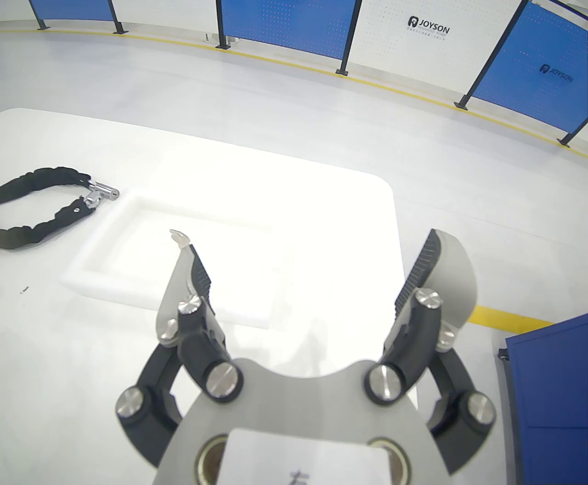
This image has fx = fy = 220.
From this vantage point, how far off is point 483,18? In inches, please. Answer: roughly 73.4 inches
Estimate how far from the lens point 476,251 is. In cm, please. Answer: roughly 132.7 centimeters
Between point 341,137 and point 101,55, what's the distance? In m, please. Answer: roughly 2.734 meters
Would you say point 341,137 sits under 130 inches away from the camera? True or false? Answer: true
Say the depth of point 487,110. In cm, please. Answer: roughly 245.6 centimeters
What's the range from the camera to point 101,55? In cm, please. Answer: roughly 206.4 centimeters
